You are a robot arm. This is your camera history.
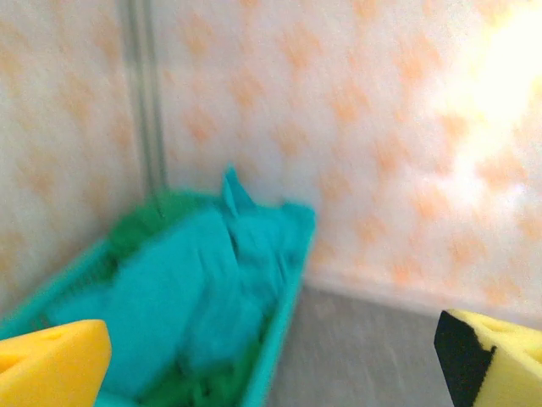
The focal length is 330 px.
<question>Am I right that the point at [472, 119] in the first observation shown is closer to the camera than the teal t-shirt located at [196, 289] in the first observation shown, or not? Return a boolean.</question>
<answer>False</answer>
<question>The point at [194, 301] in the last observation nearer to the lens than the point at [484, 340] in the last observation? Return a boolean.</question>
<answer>False</answer>
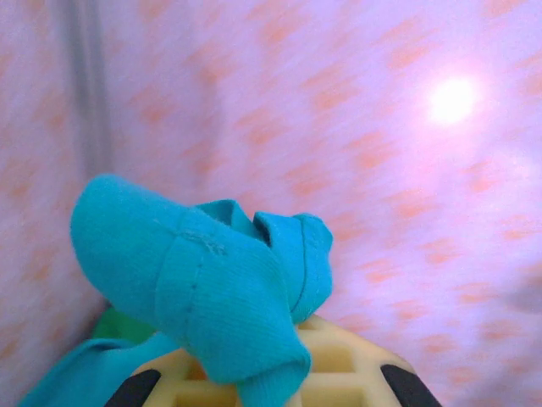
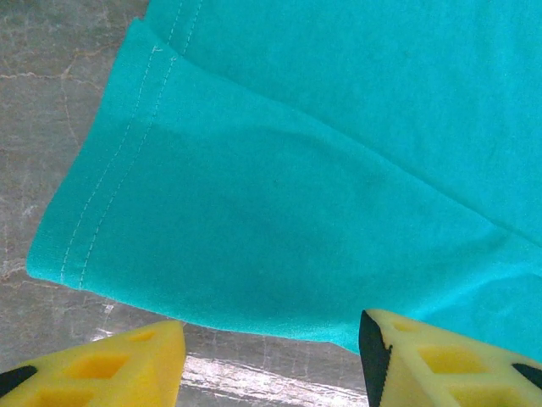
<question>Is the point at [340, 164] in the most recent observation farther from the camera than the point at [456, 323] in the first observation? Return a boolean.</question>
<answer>True</answer>
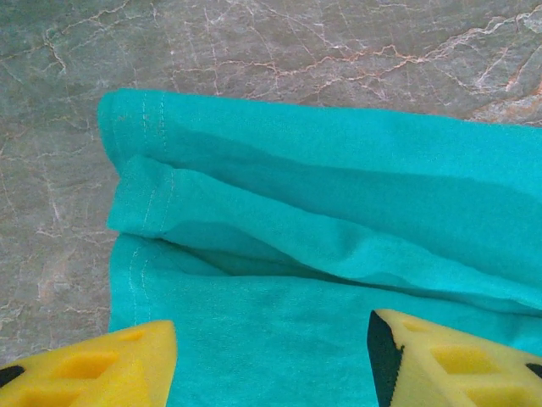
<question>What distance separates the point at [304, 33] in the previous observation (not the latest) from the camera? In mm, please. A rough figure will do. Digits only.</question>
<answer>132</answer>
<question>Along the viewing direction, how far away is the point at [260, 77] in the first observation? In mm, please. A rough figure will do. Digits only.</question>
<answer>454</answer>
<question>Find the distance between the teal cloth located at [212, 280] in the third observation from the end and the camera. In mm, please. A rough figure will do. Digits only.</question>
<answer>54</answer>
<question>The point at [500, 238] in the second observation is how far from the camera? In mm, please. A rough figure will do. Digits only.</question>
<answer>444</answer>
